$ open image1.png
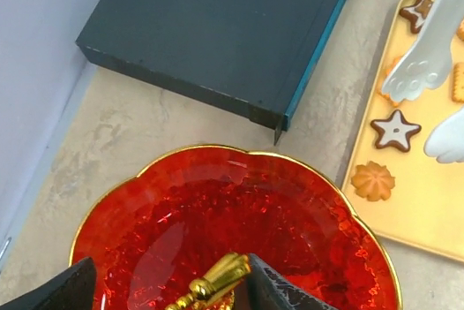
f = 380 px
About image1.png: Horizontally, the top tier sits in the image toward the right.
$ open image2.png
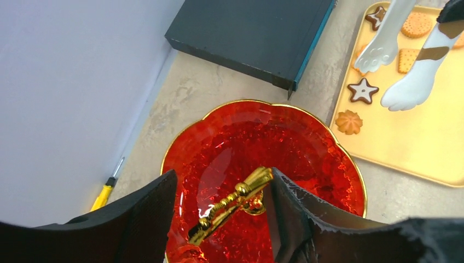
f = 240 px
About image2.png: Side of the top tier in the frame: right.
